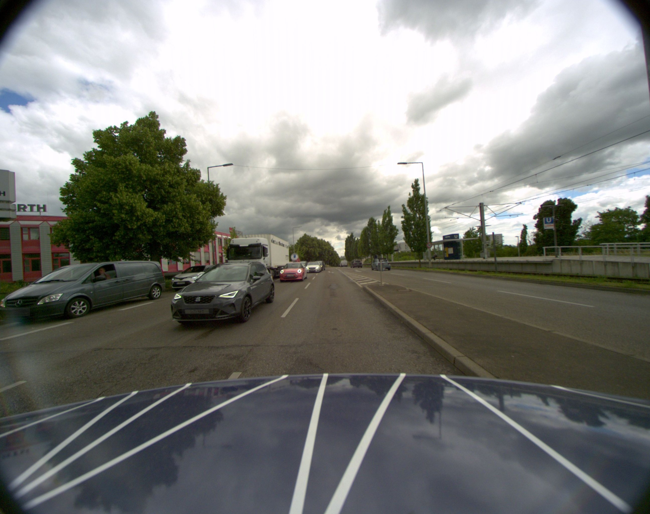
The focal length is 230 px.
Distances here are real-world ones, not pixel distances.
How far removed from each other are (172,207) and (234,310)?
42.6ft

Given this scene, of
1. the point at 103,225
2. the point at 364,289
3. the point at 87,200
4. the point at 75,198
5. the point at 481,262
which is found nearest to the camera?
the point at 364,289

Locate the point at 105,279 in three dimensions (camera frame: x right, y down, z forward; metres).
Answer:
(-8.30, 0.75, 8.57)

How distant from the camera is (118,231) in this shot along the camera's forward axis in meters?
13.7

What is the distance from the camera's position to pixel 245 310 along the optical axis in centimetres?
589

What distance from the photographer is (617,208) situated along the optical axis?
55213mm

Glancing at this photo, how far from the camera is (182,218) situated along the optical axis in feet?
47.9

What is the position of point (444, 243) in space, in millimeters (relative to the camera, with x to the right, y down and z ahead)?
(17357, -2335, 33512)

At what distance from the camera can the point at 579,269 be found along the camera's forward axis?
15.1 meters

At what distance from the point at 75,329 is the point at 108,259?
30.8 ft

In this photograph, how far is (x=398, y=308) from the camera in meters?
6.73

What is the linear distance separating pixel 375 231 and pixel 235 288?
38.2m

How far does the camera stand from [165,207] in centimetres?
1383

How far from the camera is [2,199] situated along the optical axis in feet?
50.0

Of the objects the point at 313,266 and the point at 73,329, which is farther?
the point at 313,266

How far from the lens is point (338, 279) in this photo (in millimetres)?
18030

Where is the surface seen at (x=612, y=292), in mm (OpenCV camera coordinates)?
(10314, 1189, 8238)

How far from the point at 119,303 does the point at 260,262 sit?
7684 millimetres

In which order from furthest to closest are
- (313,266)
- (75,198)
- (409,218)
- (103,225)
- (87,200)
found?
(313,266), (409,218), (75,198), (87,200), (103,225)

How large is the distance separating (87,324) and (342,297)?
8.33 metres

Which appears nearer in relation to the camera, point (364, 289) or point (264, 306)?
point (264, 306)

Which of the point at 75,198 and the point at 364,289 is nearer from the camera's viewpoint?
the point at 364,289

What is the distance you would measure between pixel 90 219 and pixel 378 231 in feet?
124
